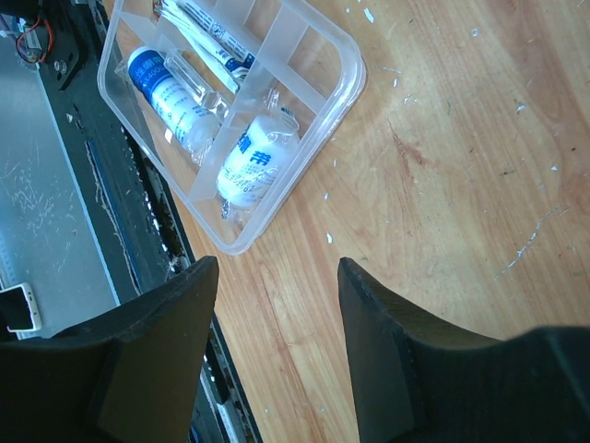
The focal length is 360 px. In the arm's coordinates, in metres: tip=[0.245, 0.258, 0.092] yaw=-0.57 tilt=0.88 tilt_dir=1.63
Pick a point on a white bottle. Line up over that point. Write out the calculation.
White bottle: at (194, 125)
Where the gripper would land: (358, 231)
Error right in the picture ~ -0.107 m
Error up in the picture ~ 0.063 m
Picture right, in the arm's axes = (cos(yaw), sin(yaw)) = (cos(-0.57), sin(-0.57)) = (0.842, -0.540)
Picture up, in the arm's axes = (-sin(yaw), cos(yaw)) = (0.540, 0.842)
Move = error right * picture right + error up * picture up = -0.107 * (0.842, -0.540) + 0.063 * (0.540, 0.842) = (-0.056, 0.111) m
Goal = tip + move = (0.245, 0.258) + (-0.056, 0.111) = (0.189, 0.369) m
Distance to move = sqrt((-0.056)**2 + 0.111**2) = 0.124 m
Already lined up (within 0.02 m)? 0.124 >= 0.02, so no
